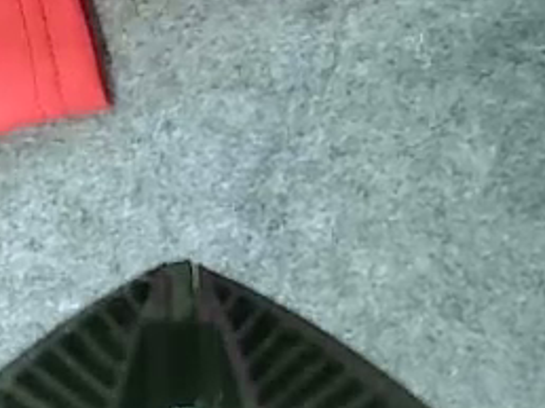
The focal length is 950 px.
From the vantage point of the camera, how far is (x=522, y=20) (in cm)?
23.4

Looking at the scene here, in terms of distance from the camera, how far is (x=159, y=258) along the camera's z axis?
0.850 feet

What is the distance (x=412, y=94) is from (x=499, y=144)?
2.5 centimetres

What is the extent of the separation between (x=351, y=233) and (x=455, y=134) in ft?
0.120

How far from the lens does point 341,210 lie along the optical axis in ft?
0.813

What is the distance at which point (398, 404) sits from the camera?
0.104m

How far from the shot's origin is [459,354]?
24.5 centimetres

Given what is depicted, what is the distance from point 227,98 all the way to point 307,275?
0.051 m

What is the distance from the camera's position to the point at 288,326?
0.121 meters

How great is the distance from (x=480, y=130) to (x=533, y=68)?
0.020m

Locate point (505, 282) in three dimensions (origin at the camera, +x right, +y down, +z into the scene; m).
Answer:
(0.058, 0.019, 0.242)

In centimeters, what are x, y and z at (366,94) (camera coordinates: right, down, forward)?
(2.4, -2.8, 24.3)

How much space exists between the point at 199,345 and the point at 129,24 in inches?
5.71

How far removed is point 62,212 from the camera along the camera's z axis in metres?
0.263

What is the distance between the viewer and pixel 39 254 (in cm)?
26.6

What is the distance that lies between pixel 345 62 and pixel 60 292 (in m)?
0.101

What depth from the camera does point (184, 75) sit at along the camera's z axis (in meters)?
0.250

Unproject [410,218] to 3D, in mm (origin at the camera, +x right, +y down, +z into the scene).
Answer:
(35, 4, 244)
